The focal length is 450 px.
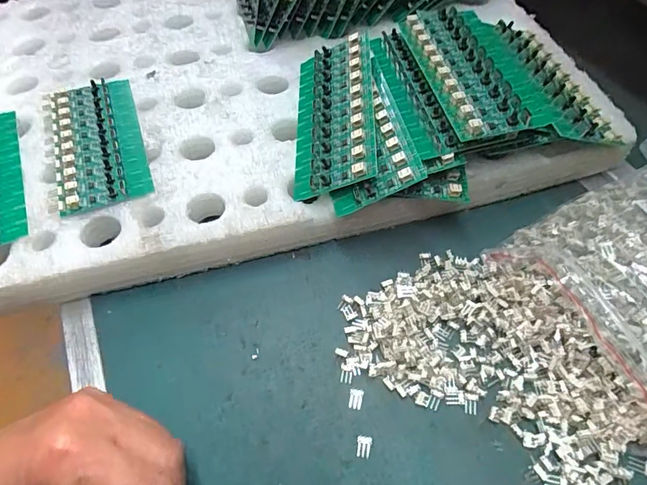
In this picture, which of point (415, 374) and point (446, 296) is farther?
point (446, 296)

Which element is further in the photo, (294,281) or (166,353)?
(294,281)

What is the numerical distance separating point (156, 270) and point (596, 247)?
11.06 inches

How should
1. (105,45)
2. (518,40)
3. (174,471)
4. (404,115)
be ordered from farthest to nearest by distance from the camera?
(105,45), (518,40), (404,115), (174,471)

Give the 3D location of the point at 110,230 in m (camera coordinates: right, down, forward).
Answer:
(-0.142, -0.008, 0.299)

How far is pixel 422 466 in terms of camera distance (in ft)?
0.79

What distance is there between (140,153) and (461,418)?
0.28 metres

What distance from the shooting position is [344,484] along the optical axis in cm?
23.6

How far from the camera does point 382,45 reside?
36.0cm

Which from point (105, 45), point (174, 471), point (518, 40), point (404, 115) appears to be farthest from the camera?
point (105, 45)

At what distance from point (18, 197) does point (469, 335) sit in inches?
12.46

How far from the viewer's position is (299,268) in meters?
0.31

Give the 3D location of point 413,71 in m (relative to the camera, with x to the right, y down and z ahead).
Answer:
(0.067, -0.128, 0.335)

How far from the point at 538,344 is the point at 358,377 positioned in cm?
11.0

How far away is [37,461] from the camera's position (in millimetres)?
178

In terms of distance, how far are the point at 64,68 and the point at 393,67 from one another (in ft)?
0.95

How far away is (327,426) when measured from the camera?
252 mm

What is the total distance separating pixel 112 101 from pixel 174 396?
245 mm

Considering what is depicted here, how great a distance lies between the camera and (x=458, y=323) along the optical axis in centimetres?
28.1

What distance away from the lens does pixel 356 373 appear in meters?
0.27

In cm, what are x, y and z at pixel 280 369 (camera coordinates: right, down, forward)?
(-2.6, 7.7, 27.2)

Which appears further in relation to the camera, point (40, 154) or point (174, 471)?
point (40, 154)

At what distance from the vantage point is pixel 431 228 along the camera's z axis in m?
0.33
